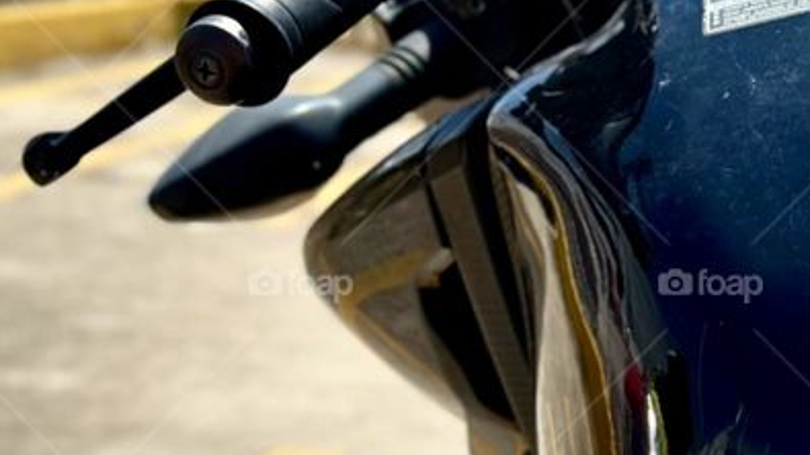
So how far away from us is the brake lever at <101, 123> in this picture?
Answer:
1.147 meters.
